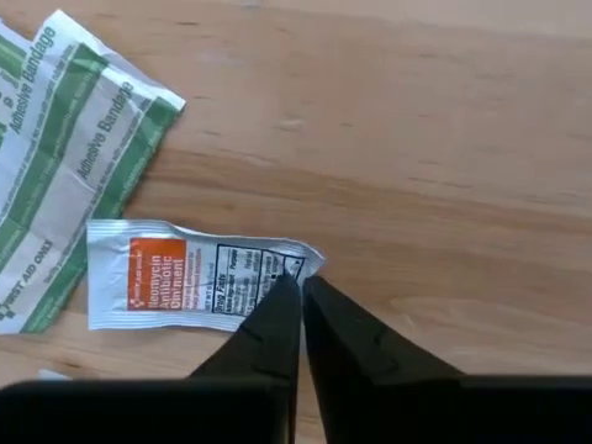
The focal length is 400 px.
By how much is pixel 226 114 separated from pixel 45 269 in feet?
0.207

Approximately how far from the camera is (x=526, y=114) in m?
0.087

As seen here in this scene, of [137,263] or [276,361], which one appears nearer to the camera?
[276,361]

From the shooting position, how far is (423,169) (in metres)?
0.090

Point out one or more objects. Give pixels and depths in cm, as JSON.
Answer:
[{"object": "small white ointment packet", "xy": [189, 280], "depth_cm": 10.0}, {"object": "wooden counter", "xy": [458, 136], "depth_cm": 8.8}]

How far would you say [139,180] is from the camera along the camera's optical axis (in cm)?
9.2

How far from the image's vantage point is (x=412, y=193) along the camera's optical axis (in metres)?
0.092

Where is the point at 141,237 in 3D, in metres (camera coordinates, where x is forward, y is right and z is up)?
(0.097, -0.039, -0.004)

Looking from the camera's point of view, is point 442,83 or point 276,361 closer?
point 276,361

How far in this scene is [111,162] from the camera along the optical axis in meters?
0.091

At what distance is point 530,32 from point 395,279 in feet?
0.192

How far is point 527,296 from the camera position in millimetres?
99

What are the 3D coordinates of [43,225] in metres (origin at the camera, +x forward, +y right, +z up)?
(0.096, -0.064, -0.001)

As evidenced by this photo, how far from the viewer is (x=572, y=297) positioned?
3.89 inches

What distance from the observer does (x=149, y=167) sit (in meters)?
0.091
